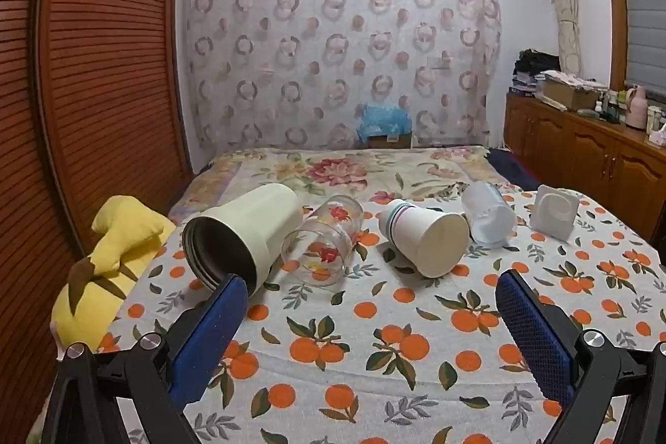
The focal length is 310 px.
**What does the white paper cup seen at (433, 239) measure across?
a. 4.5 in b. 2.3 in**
b.

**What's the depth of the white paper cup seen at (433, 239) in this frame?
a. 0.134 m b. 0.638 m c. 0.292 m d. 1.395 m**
c.

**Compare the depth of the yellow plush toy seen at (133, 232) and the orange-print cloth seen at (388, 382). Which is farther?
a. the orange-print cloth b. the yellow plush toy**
b.

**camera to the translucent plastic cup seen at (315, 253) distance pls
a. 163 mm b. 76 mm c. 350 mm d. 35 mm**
c.

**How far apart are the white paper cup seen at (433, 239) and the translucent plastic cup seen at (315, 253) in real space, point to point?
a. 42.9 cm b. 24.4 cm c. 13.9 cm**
c.

